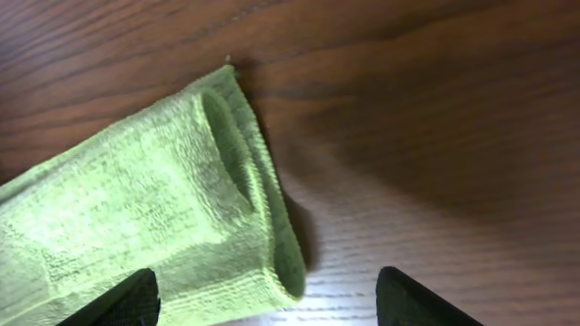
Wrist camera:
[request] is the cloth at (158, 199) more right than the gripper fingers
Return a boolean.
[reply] False
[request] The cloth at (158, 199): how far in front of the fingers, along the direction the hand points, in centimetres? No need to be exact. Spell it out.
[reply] Six centimetres
